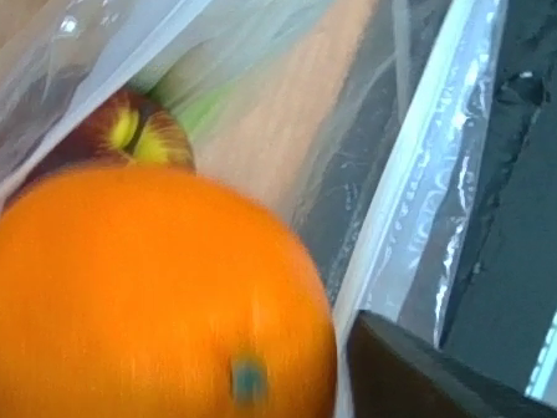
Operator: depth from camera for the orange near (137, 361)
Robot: Close to 119 mm.
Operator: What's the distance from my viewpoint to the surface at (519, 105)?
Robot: About 443 mm from the camera.
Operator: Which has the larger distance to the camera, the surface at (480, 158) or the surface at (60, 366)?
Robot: The surface at (480, 158), I'd say.
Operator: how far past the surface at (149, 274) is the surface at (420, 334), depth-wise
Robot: by 304 mm
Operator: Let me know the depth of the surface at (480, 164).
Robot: 438 mm from the camera.
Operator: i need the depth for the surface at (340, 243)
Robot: Looks like 417 mm.
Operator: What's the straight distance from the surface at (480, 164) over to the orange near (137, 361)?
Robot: Straight line: 344 mm.
